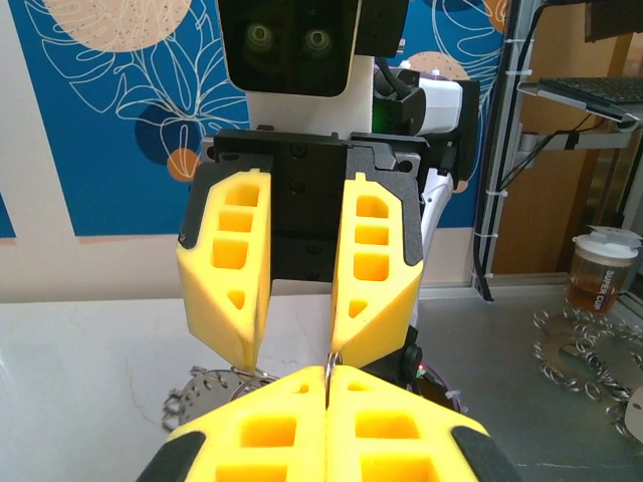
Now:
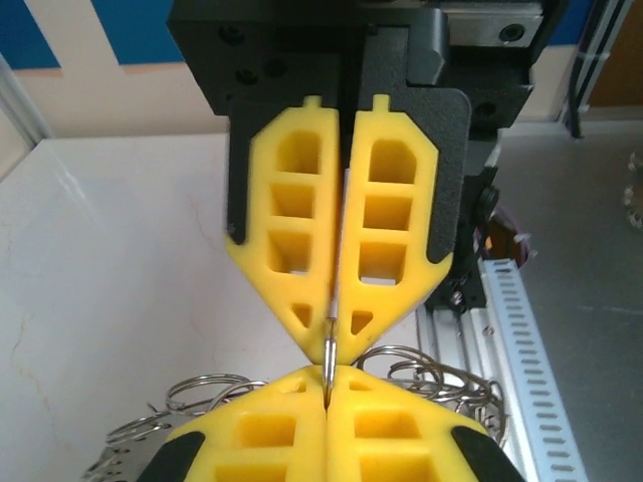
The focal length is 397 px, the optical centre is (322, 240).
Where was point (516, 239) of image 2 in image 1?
[448, 395]
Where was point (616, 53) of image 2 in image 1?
[501, 234]
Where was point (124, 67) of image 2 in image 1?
[79, 238]
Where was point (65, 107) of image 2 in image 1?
[10, 273]
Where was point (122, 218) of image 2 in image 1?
[46, 387]
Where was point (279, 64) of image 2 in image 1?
moved
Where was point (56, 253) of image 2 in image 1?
out of view
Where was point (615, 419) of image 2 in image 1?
out of view
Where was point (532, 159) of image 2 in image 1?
[454, 319]
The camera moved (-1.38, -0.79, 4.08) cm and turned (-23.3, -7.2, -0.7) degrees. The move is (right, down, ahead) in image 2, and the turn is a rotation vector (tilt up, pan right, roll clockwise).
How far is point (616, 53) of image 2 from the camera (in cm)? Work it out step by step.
In image 1: (501, 234)
Lens distortion: small
Corrected for the turn = (501, 234) rotated by (23.3, 7.2, 0.7) degrees = (589, 58)
Parallax in x = 589 − 616 = -27 px
Pixels from centre = 589 − 322 = 267 px
Depth = (focal length × move right − pixels from centre × move ahead) ÷ parallax = (397 × (-1.38) − 267 × 4.08) ÷ (-27) = (-547.86 − 1089.36) ÷ (-27) = -1637.22 ÷ (-27) = 60.6 cm
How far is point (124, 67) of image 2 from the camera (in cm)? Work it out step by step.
In image 1: (79, 238)
Lens distortion: small
Corrected for the turn = (79, 238) rotated by (23.3, 7.2, 0.7) degrees = (127, 70)
Parallax in x = 127 − 124 = 3 px, too small to triangulate
Depth ≈ 70.2 cm
